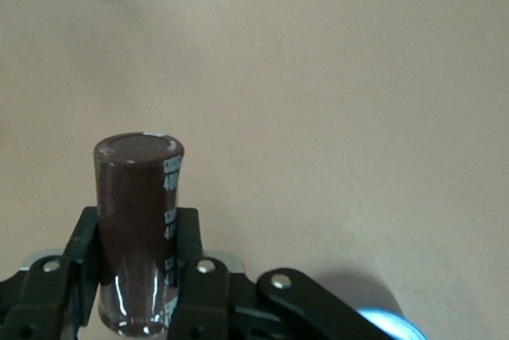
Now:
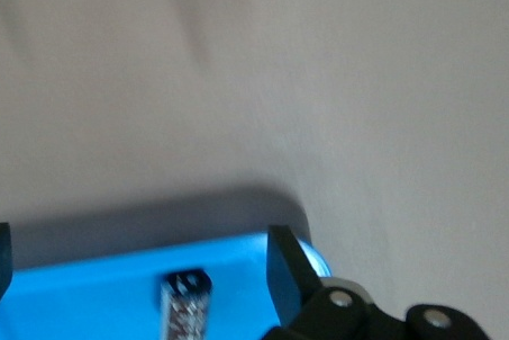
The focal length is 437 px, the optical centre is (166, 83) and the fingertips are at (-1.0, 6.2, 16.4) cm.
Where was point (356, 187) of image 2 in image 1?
[430, 260]
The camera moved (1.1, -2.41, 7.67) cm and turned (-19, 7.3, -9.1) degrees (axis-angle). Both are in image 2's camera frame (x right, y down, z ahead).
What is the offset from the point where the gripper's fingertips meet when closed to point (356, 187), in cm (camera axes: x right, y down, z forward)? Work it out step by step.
In image 1: (430, 260)
Lens distortion: small
Corrected for the turn = (430, 260) rotated by (19, -7.3, 9.1) degrees = (326, 131)
Disparity in y = 131 − 187 = -56 px
Pixels from centre = 131 − 83 = 48 px
Depth = (focal length × move down − pixels from centre × move ahead) ÷ disparity = (437 × (-2.41) − 48 × 7.67) ÷ (-56) = (-1053.17 − 368.16) ÷ (-56) = -1421.33 ÷ (-56) = 25.4 cm
Right of the camera = (x − centre x) × depth ÷ focal length = (356 − 166) × 25.4 ÷ 437 = 11.0 cm
Down from the camera = (y − centre y) × depth ÷ focal length = (187 − 83) × 25.4 ÷ 437 = 6.0 cm
From the fingertips = (right, down, depth) − fingertips = (11.0, 6.0, 25.4) − (-1.0, 6.2, 16.4) = (12.0, -0.2, 9.0) cm
Between the fingers? no
